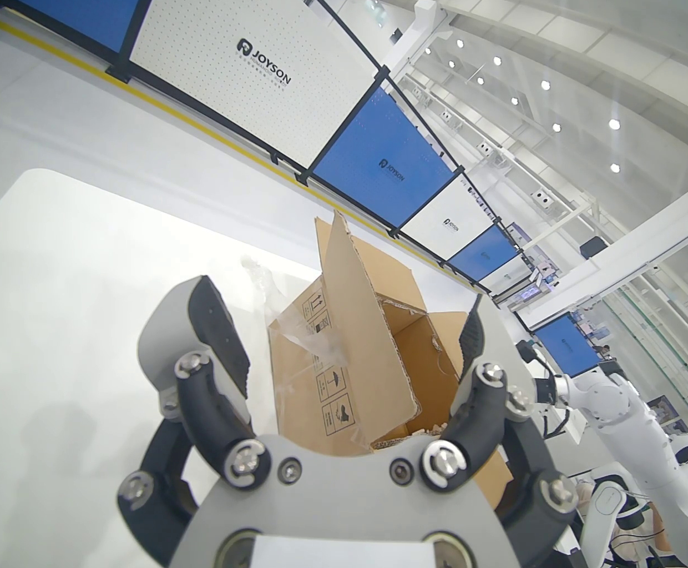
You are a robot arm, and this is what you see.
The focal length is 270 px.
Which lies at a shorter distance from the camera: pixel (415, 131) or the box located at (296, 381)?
Looks like the box located at (296, 381).
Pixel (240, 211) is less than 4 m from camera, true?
yep
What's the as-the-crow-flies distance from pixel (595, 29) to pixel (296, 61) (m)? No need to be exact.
My estimate is 5.7 m.
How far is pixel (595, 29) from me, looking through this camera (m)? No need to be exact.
Somewhere near 3.8 m.
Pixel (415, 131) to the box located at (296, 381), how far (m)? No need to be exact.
~2.8 m
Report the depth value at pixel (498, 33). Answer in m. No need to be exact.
Its depth is about 4.9 m.
